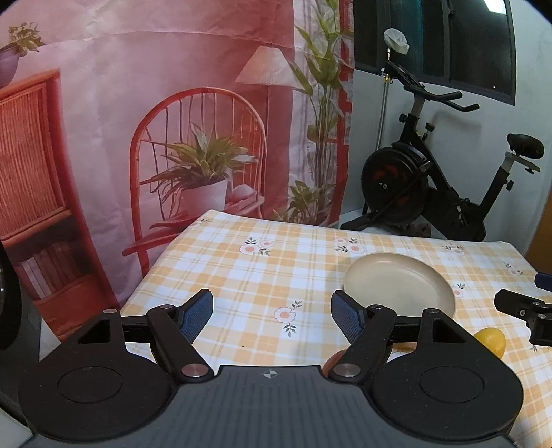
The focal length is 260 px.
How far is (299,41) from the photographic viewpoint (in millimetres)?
652

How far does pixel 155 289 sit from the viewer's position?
1.278 feet

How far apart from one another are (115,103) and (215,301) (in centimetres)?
43.3

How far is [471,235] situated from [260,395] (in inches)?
56.31

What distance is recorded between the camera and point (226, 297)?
1.264ft

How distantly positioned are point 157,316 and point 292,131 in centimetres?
81.0

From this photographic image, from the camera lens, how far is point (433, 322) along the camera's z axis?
7.8 cm

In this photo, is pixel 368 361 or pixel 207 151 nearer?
pixel 368 361

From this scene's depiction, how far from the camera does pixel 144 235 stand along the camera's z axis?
581 millimetres

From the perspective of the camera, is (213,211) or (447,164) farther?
(447,164)

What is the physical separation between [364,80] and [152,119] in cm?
141.4

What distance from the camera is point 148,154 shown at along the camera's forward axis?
0.509 metres

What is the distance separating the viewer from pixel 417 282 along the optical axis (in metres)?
0.401

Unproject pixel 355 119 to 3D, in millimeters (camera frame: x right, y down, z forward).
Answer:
(533, -708, 1432)

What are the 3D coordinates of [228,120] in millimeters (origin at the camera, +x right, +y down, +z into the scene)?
(-108, -294, 618)

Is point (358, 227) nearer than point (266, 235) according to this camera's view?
No

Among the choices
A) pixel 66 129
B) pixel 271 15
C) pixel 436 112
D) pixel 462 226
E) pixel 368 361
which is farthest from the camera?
pixel 436 112

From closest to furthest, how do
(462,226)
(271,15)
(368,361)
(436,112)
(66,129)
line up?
(368,361) → (66,129) → (271,15) → (462,226) → (436,112)

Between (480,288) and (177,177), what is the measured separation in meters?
0.718

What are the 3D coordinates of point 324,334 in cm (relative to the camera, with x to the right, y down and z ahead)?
(7.4, 13.7, 32.6)

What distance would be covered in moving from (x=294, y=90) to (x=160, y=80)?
0.441m

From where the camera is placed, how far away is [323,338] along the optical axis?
32.1 cm

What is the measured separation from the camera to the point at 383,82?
1429 millimetres
